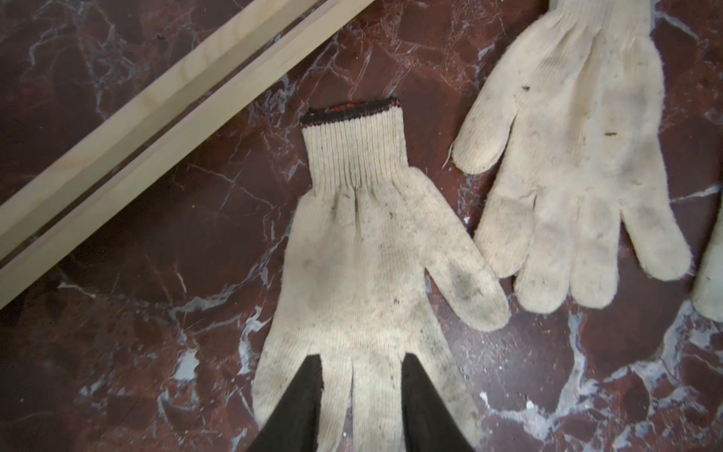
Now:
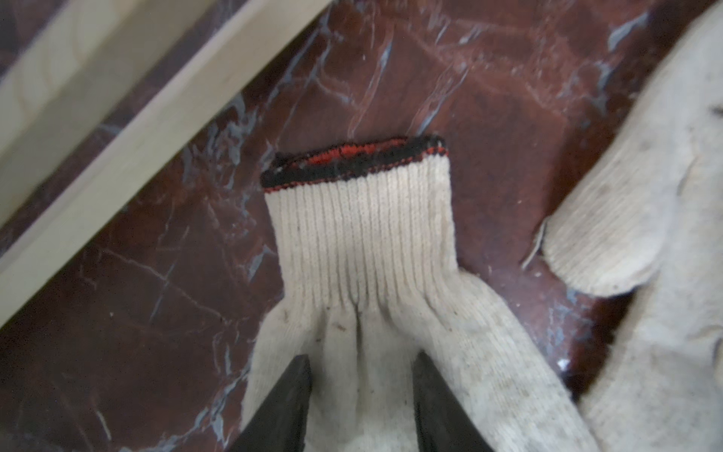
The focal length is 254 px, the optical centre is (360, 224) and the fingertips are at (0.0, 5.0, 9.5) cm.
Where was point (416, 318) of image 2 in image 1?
[387, 191]
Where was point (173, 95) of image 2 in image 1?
[258, 68]
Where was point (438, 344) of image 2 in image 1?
[399, 207]
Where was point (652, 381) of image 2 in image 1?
[501, 210]
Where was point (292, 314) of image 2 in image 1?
[318, 193]
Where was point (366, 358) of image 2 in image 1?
[360, 214]
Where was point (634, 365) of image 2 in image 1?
[494, 205]
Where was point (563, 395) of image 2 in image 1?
[463, 225]
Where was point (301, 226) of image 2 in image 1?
[323, 146]
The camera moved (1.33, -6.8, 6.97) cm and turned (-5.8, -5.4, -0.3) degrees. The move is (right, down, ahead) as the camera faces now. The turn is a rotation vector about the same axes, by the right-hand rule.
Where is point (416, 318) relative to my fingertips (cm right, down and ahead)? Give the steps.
Same point in image 1: (387, 191)
Lens distortion: small
With the camera's turn undone = (387, 191) rotated by (5.8, 5.4, 0.3) degrees = (413, 164)
Parallax in y = 164 - 318 = -154 px
Pixels from centre = 164 - 224 = -60 px
Depth = (focal length * move down - pixels from centre * move ahead) / parallax = (254 * (-6.8) - (-60) * 6.97) / (-154) = (-1727.2 - (-418.2)) / (-154) = -1309 / (-154) = 8.5 cm
Right of the camera: about 1.9 cm
Down from the camera: about 2.9 cm
Offset = (right, down, depth) - fingertips = (1.9, 2.9, 8.5) - (0.0, 5.0, 9.5) = (1.9, -2.1, -1.0) cm
Between the fingers? no
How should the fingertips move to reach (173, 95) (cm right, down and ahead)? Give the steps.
Same point in image 1: (258, 68)
Lens distortion: small
With the camera's turn undone = (258, 68) rotated by (5.8, 5.4, 0.3) degrees = (280, 36)
Parallax in x = 280 - 173 = 107 px
Pixels from centre = 280 - 360 = -80 px
Depth = (focal length * move right - pixels from centre * move ahead) / parallax = (254 * 1.33 - (-80) * 6.97) / 107 = (337.82 - (-557.6)) / 107 = 895.42 / 107 = 8.4 cm
Right of the camera: about -6.2 cm
Down from the camera: about -4.0 cm
Offset = (right, down, depth) - fingertips = (-6.2, -4.0, 8.4) - (0.0, 5.0, 9.5) = (-6.2, -9.0, -1.1) cm
Between the fingers? no
